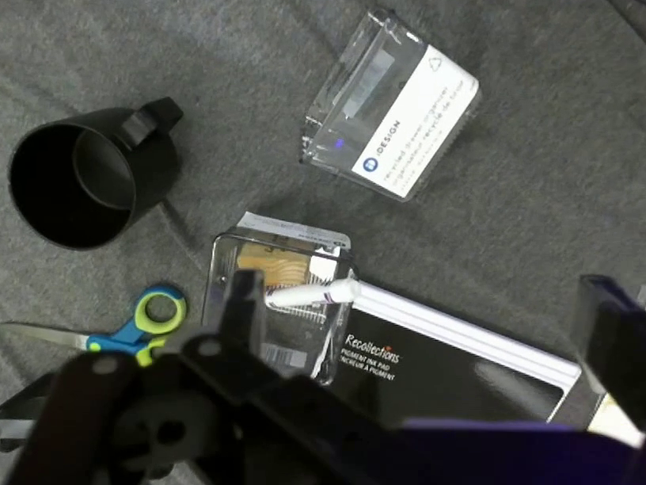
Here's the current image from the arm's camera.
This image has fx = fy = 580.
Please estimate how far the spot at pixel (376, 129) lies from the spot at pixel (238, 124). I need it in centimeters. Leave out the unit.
15.0
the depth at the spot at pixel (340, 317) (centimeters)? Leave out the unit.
46.8
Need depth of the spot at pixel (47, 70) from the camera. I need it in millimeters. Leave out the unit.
458
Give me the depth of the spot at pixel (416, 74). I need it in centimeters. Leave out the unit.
33.1
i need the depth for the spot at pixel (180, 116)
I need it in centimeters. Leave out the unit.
42.0
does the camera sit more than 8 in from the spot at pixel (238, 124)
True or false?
True.
